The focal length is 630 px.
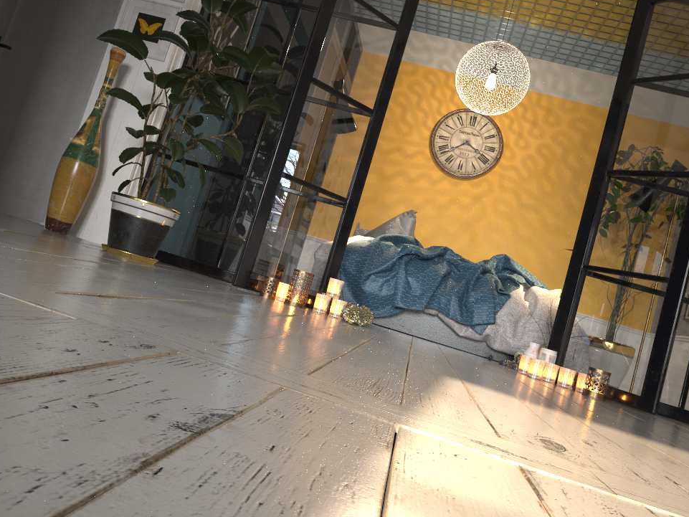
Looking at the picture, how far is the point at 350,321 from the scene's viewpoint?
127 inches

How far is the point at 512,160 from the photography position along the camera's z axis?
633 centimetres

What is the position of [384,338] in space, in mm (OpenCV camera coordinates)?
(177, 353, 2827)

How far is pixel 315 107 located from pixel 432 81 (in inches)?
131

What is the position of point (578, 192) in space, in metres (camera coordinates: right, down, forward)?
(2.29, -0.65, 6.23)

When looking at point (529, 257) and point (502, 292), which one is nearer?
point (502, 292)

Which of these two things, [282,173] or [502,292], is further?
[502,292]

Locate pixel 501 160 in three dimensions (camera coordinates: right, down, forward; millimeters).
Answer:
(1575, -986, 6338)

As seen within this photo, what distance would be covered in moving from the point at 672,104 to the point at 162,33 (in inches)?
108

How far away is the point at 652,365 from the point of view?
10.3 ft

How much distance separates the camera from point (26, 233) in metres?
2.58

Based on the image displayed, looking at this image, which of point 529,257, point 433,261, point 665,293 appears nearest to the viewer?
point 665,293

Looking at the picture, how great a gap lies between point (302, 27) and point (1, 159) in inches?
89.2

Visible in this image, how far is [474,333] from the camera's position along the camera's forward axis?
4.00m

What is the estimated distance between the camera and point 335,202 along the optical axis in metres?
3.67

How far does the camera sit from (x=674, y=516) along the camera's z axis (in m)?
0.80

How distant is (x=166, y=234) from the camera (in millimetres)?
3239

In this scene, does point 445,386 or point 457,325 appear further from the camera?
point 457,325

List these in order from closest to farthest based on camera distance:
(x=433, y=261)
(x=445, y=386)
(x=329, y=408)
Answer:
(x=329, y=408), (x=445, y=386), (x=433, y=261)

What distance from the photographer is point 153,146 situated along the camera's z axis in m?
3.12

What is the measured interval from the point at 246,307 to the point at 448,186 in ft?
14.9

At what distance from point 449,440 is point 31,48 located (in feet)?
14.9

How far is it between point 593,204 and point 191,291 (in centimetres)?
244
